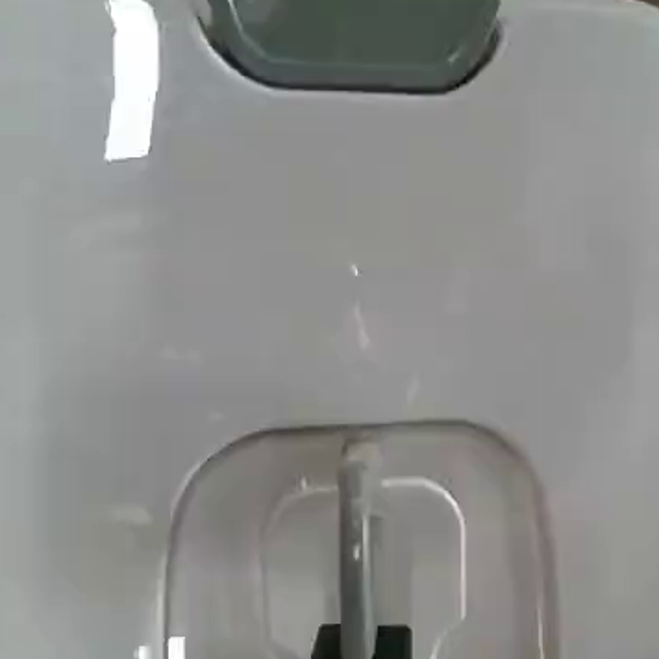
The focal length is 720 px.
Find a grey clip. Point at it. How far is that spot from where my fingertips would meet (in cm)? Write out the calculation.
Where the fingertips would meet: pixel (370, 656), depth ~ 15.6 cm
Grey clip: pixel (352, 13), depth ~ 14.9 cm
Ahead = object depth - fingertip depth = 14.9 - 15.6 = -0.7 cm
Right of the fingertips ~ -0.3 cm
Down from the fingertips ~ -13.6 cm
Straight-line distance = sqrt(ahead**2 + right**2 + down**2) = sqrt((-0.7)**2 + (-0.3)**2 + (-13.6)**2) = 13.6 cm
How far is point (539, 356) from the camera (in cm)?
17.0
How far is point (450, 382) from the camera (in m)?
0.166
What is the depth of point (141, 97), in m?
0.145
